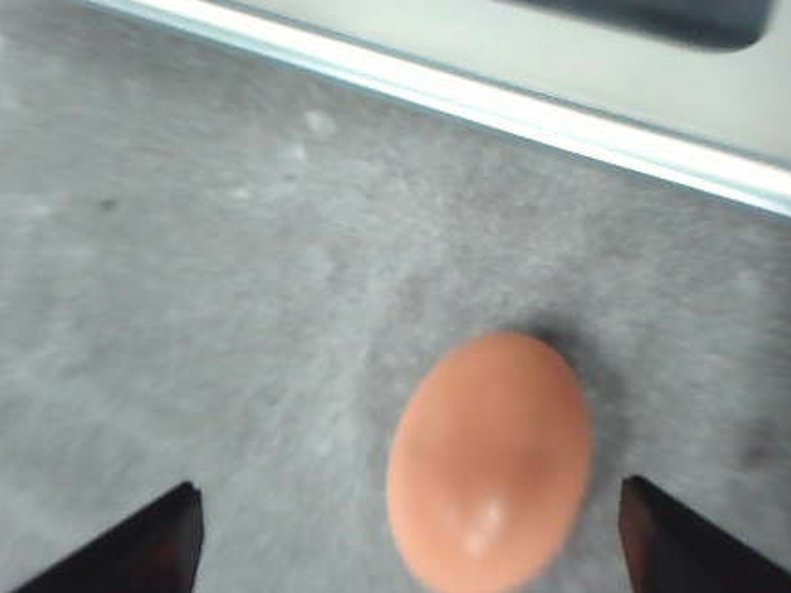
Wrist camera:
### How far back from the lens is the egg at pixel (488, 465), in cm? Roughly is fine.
17 cm from the camera.

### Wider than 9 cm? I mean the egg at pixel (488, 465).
No

